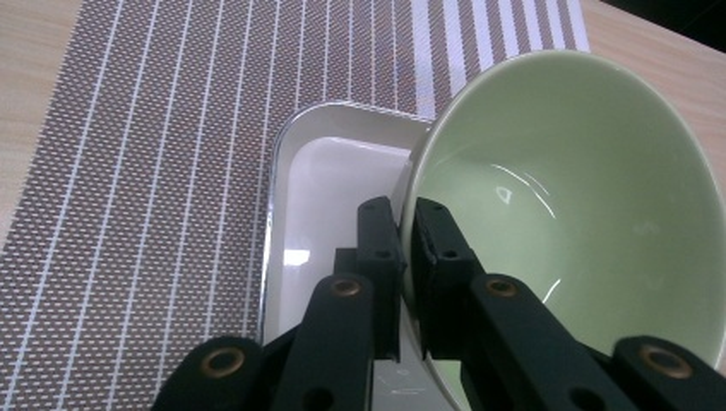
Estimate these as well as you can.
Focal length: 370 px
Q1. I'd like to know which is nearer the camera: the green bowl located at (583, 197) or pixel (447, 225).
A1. It's pixel (447, 225).

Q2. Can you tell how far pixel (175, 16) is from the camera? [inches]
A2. 6 inches.

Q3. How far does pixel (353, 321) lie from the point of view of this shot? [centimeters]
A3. That's 6 centimeters.

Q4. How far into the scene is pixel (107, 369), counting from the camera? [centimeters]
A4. The depth is 12 centimeters.

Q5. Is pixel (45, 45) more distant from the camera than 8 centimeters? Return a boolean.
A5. True

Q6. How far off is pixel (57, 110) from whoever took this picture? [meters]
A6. Approximately 0.13 meters.

